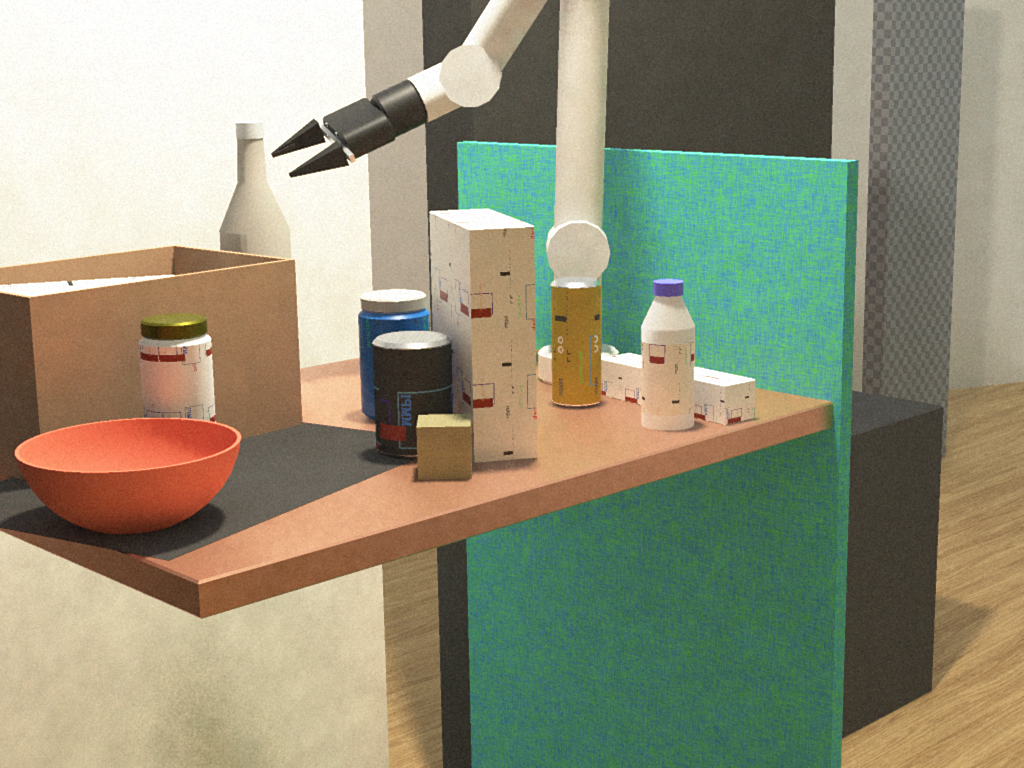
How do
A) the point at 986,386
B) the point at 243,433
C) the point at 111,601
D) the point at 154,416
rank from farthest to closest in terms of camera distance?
the point at 986,386
the point at 111,601
the point at 243,433
the point at 154,416

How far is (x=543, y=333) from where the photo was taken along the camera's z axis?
2.00 m

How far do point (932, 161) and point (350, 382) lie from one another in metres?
3.11

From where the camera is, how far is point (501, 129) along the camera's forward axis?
2.36 meters

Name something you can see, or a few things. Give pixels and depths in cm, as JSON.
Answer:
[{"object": "can", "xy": [576, 342], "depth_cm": 166.8}, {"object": "bottle", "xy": [668, 360], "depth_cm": 157.1}]

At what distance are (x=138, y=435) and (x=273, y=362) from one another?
23.8 cm

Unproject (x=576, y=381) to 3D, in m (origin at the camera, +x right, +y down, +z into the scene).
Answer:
(0.068, -0.003, 1.677)

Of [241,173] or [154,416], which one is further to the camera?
[241,173]

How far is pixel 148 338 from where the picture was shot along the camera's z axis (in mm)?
1404

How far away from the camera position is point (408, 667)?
327.9 centimetres

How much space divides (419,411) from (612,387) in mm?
319

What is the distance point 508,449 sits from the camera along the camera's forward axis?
4.859ft

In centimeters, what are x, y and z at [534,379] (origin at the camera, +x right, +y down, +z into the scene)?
(2.1, -0.4, 147.4)

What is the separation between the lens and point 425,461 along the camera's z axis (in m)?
1.42

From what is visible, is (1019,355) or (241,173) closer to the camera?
(241,173)

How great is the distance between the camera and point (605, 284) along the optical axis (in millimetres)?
1911

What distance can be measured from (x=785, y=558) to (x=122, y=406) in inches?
29.60

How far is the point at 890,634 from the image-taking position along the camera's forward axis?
2.97 metres
